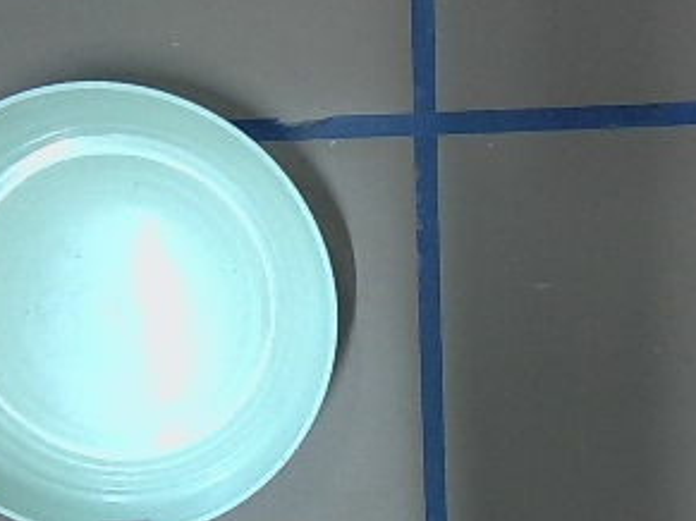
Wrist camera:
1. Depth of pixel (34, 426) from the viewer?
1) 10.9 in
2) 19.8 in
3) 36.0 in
2) 19.8 in
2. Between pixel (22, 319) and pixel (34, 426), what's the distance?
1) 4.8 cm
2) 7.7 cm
1) 4.8 cm
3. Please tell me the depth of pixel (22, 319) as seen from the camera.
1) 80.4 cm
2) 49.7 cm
2) 49.7 cm
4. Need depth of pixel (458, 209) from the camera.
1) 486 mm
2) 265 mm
1) 486 mm
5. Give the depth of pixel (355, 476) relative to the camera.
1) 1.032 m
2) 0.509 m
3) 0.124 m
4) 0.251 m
2) 0.509 m
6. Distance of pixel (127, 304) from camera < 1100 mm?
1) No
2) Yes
2) Yes
